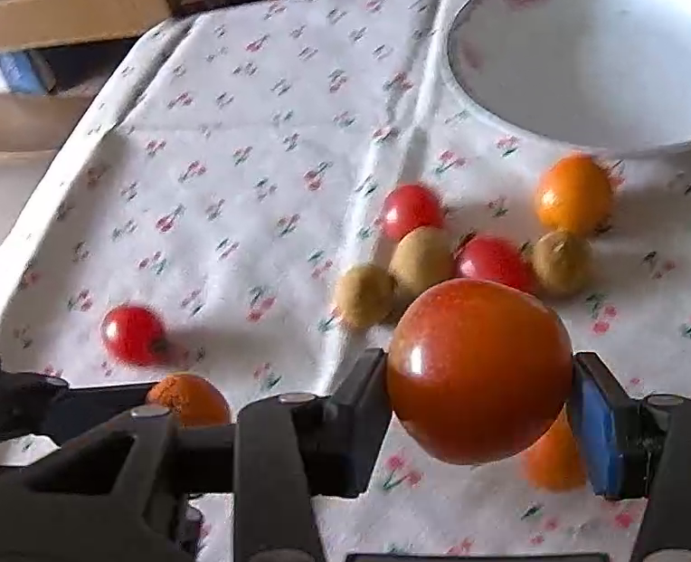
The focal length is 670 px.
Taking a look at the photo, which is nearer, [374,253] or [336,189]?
[374,253]

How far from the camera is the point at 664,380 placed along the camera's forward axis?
0.741ft

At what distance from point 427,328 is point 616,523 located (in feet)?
0.416

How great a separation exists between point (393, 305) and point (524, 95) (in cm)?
13.1

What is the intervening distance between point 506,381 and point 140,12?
483 mm

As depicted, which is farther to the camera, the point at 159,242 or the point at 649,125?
the point at 159,242

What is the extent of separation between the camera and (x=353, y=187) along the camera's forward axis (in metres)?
0.333

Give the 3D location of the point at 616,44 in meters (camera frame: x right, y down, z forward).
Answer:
(0.145, -0.128, 0.330)

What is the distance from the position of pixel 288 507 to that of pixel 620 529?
17.1 cm

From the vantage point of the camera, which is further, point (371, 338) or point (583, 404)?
point (371, 338)

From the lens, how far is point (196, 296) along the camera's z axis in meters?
0.323

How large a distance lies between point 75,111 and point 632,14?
63.7cm

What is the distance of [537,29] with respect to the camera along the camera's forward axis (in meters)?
0.347

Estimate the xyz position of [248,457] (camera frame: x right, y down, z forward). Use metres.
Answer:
(-0.013, 0.022, 0.083)

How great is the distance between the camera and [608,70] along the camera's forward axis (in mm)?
320

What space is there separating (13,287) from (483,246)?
261mm

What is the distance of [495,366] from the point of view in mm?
123

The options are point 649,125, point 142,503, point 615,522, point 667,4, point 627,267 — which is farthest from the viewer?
point 667,4

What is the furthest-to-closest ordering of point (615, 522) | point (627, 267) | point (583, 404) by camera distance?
point (627, 267) > point (615, 522) > point (583, 404)

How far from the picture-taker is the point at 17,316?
34.1 cm

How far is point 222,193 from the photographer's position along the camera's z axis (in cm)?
36.2

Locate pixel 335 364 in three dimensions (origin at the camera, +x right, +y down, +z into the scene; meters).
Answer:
(-0.005, 0.034, 0.276)

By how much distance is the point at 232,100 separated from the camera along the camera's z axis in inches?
16.21
